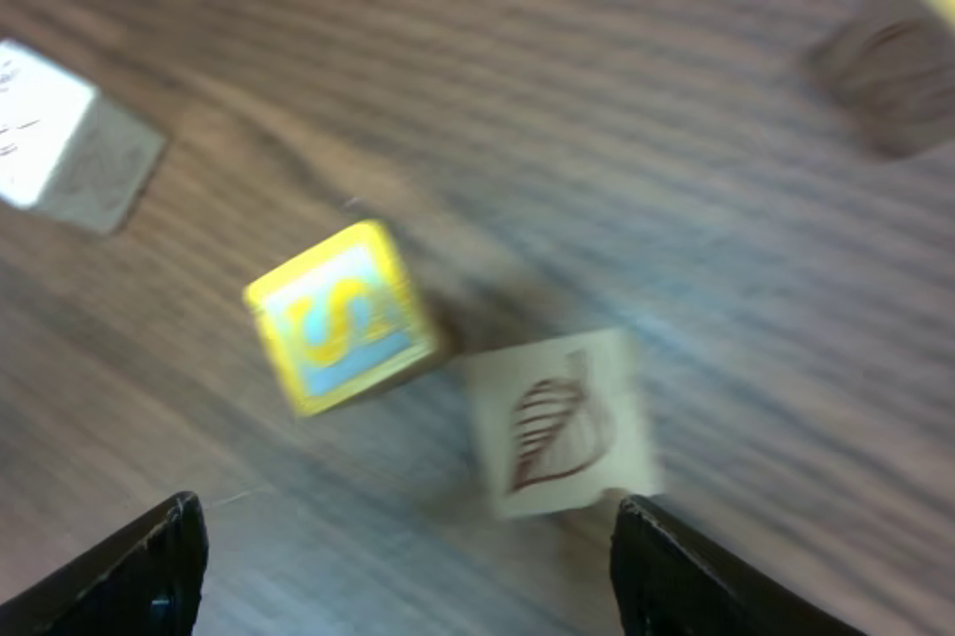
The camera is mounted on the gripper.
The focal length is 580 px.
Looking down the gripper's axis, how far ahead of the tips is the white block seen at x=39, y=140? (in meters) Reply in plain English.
The fingertips would come level with the white block seen at x=39, y=140 after a forward move of 0.059 meters.

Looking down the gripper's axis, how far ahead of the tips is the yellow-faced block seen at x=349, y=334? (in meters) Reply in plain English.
The fingertips would come level with the yellow-faced block seen at x=349, y=334 after a forward move of 0.027 meters.

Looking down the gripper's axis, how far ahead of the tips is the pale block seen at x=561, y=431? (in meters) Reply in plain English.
The fingertips would come level with the pale block seen at x=561, y=431 after a forward move of 0.012 meters.

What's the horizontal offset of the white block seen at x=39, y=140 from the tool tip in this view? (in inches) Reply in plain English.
Measured left/right from the fingertips, the white block seen at x=39, y=140 sits 3.2 inches left.

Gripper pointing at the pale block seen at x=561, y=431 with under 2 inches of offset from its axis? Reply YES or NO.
YES

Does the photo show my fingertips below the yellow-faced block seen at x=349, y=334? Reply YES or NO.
YES.

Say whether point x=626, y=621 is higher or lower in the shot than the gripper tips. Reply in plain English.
Point x=626, y=621 is lower in the shot.

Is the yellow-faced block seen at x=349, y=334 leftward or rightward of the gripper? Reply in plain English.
Relative to the gripper, the yellow-faced block seen at x=349, y=334 is on the left.

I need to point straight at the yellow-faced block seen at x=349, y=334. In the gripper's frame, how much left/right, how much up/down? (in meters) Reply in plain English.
To line the gripper up with the yellow-faced block seen at x=349, y=334 in its own frame, it should move 0.011 meters left and 0.022 meters up.

